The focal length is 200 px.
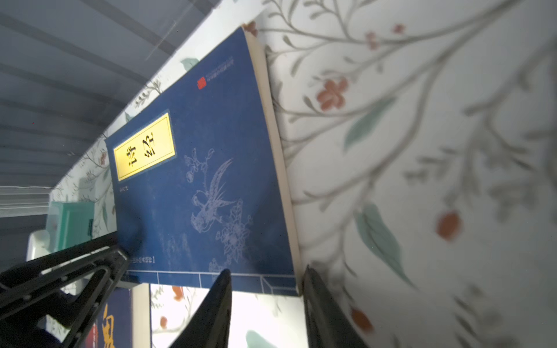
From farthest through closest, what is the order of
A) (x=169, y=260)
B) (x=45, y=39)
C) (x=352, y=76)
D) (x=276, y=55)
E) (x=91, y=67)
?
(x=91, y=67), (x=45, y=39), (x=169, y=260), (x=276, y=55), (x=352, y=76)

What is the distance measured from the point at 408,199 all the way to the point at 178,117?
140mm

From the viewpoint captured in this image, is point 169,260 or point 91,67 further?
point 91,67

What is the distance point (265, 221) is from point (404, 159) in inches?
2.57

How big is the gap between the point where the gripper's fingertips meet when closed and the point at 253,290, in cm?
1.2

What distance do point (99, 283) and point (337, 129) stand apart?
17.5 centimetres

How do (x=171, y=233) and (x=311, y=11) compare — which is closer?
(x=311, y=11)

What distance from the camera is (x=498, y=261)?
62mm

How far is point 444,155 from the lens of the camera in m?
0.071

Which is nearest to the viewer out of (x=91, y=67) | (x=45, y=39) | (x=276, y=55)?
(x=276, y=55)

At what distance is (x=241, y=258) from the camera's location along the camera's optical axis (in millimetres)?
104

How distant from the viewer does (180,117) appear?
0.447 ft

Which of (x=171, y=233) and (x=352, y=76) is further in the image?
(x=171, y=233)

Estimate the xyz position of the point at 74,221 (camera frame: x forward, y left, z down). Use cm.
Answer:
(22.6, 22.6, 5.5)

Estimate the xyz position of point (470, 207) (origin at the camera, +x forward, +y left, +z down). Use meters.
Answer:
(0.067, -0.068, 0.012)

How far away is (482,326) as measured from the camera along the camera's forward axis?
6.3cm

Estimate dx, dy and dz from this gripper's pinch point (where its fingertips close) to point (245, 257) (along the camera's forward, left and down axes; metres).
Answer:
(0.007, 0.013, -0.008)

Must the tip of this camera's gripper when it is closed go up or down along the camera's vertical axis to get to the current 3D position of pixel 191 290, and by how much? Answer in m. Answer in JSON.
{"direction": "down", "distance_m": 0.028}

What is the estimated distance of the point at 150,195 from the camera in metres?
0.153

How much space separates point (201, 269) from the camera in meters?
0.120

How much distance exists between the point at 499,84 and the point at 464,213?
4.2cm

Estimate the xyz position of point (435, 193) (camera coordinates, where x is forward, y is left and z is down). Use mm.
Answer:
(71, -61, 8)

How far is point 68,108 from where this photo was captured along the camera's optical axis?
22.9cm

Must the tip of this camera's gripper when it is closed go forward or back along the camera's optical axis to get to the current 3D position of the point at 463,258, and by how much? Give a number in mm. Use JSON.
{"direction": "back", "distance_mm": 29}

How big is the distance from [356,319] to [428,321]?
0.025 m

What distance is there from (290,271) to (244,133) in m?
0.068

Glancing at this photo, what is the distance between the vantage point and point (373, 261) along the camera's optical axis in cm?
8.0
